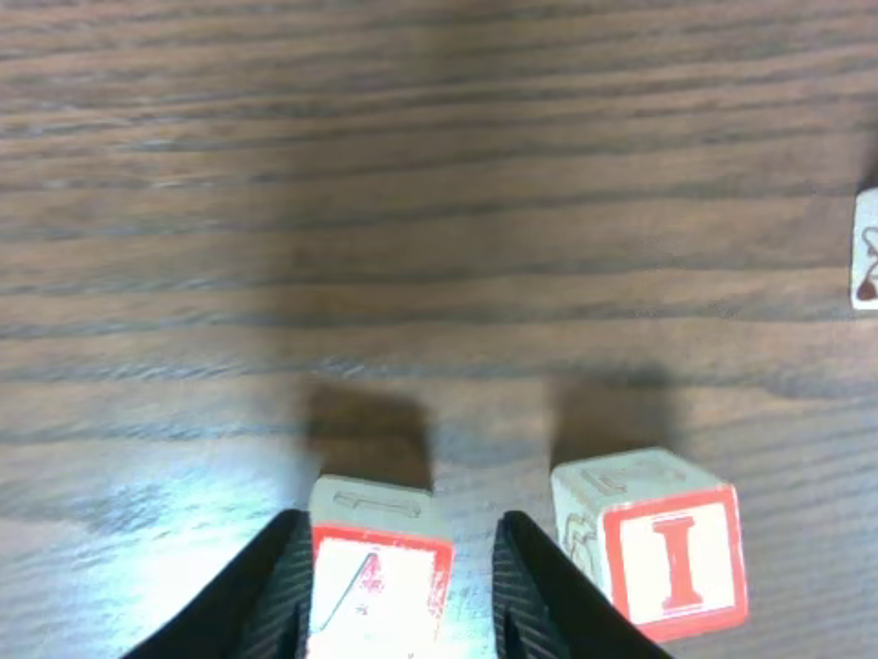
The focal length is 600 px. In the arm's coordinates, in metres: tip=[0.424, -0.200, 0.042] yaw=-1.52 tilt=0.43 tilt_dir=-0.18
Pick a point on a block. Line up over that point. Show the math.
Block: pixel (646, 511)
Where the gripper would land: (372, 461)
Offset right in the image: about 0.054 m
Offset up in the image: about -0.004 m
Image right, in the arm's axes = (cos(yaw), sin(yaw)) = (cos(-1.52), sin(-1.52)) = (0.051, -0.999)
Image up, in the arm's axes = (-sin(yaw), cos(yaw)) = (0.999, 0.051)
Move = offset right * image right + offset up * image up = 0.054 * (0.051, -0.999) + (-0.004) * (0.999, 0.051) = (-0.001, -0.054) m
New position = tip + move = (0.424, -0.200) + (-0.001, -0.054) = (0.423, -0.254) m
Distance to move = sqrt((-0.001)^2 + (-0.054)^2) = 0.054 m
Lined up already (within 0.02 m)? 0.054 >= 0.02, so no
